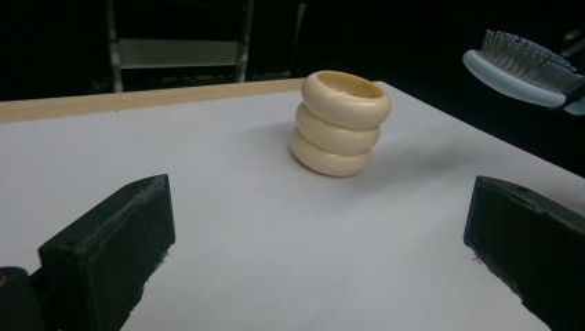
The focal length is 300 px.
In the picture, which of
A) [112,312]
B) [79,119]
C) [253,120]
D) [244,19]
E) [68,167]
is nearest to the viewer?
[112,312]

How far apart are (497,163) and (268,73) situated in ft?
7.33

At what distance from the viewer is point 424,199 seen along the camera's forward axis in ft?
1.19

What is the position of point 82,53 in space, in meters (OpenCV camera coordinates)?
(-0.833, -0.447, 1.176)

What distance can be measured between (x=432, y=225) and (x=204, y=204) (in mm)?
240

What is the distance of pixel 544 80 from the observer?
26.3 cm

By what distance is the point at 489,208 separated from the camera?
81 millimetres

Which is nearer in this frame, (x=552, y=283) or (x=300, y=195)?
(x=552, y=283)

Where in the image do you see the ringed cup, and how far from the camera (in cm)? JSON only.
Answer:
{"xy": [338, 124], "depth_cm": 31.7}

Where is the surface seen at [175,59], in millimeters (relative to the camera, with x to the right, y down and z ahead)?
(-643, -584, 1646)

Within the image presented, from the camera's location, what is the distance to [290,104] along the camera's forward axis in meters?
0.50

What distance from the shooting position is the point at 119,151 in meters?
0.31

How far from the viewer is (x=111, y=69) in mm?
1430

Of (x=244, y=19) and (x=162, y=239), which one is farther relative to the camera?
(x=244, y=19)

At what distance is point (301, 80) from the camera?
68.4 centimetres

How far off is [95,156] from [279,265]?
0.699 ft

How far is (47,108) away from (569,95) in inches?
23.14

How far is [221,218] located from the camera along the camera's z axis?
26.8 cm
